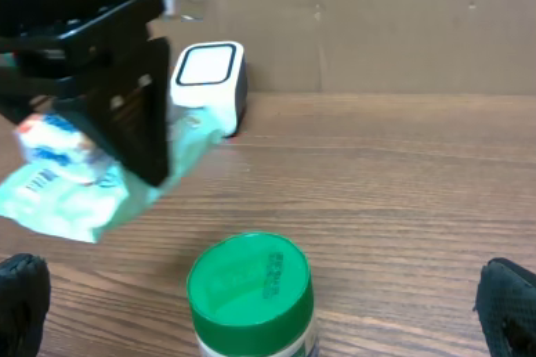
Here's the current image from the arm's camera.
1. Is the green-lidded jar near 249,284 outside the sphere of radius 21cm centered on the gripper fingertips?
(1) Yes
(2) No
(2) No
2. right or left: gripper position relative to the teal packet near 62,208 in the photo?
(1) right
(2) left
(1) right
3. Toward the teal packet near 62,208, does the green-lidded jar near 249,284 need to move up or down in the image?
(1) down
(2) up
(2) up
